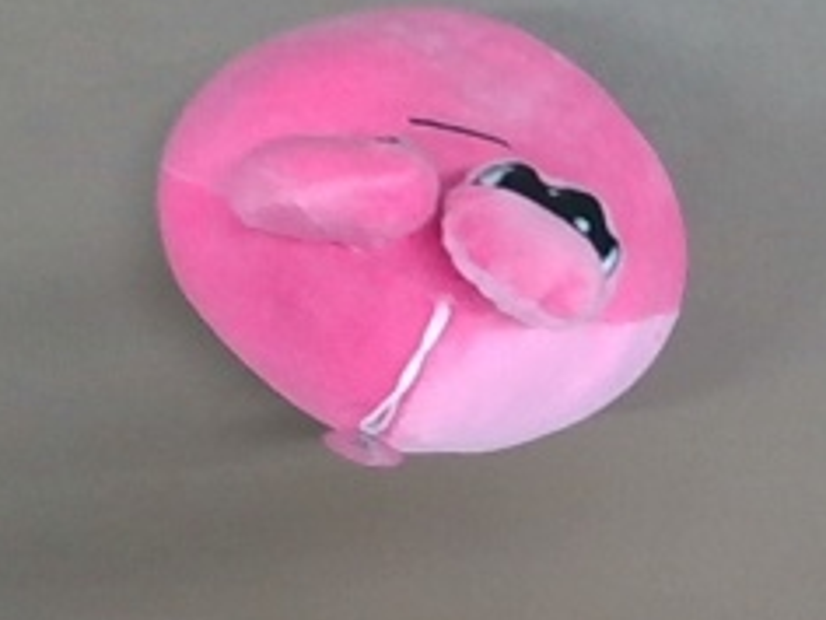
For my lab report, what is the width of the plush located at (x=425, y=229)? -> I'd put it at 17.3 cm.
